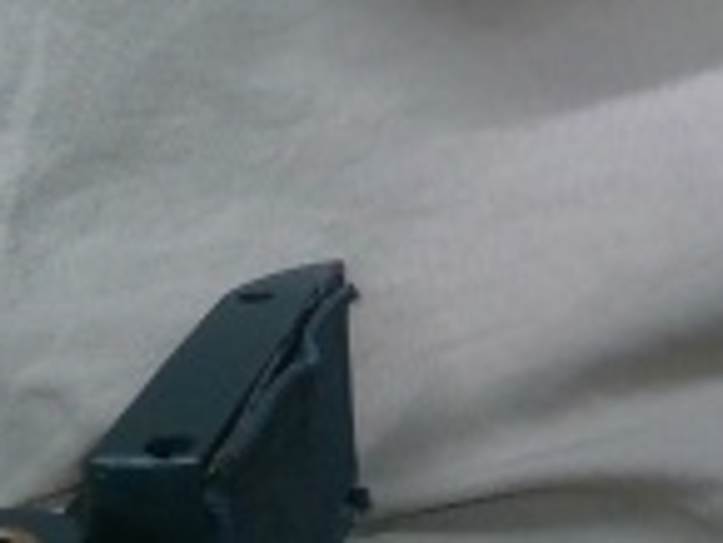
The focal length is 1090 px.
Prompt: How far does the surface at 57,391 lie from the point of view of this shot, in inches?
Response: 4.1 in.

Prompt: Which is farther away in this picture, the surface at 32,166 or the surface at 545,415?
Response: The surface at 32,166.

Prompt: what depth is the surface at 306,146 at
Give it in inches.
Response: 4.6 in.

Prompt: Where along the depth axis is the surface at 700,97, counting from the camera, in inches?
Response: 4.5 in.

